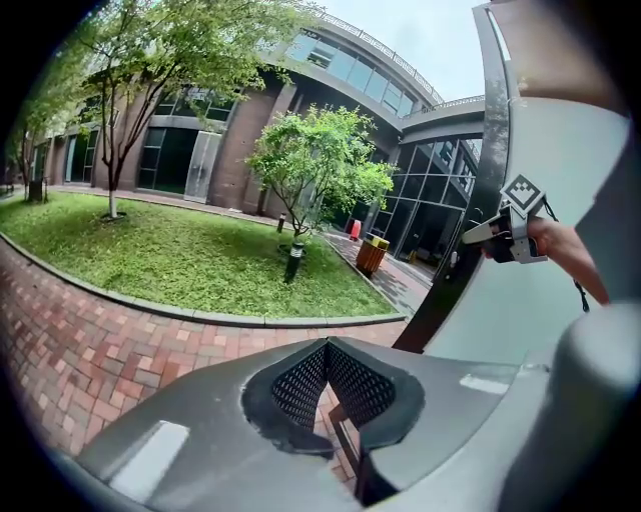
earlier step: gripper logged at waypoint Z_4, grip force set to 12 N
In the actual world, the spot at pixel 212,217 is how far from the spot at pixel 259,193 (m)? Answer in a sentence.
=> As the crow flies, the spot at pixel 212,217 to the spot at pixel 259,193 is 2.12 meters.
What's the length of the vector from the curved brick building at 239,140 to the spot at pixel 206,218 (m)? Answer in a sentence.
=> The segment joining the curved brick building at 239,140 and the spot at pixel 206,218 has a length of 3.30 meters.
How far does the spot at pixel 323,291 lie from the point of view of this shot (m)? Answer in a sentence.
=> The z-distance from the camera to the spot at pixel 323,291 is 1.96 meters.
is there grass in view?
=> Yes, there's a patch of green grass.
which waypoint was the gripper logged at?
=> The gripper was logged at waypoint Z_4.
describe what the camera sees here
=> A fisheye outdoor view past grey gripper jaws shows a brick path, a lawn with small trees, a curved building with glass windows, and a hand holding a device with a black-and-white square marker at the right.
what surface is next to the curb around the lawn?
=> A red and grey brick-paved path runs next to the curb.
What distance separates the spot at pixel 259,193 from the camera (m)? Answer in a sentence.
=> In camera coordinates, the spot at pixel 259,193 has a depth of 4.96 meters.
